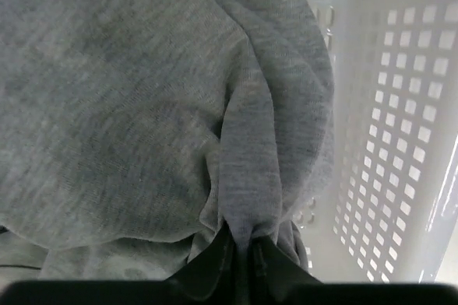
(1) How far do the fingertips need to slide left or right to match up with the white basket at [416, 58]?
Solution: It's 0.080 meters right.
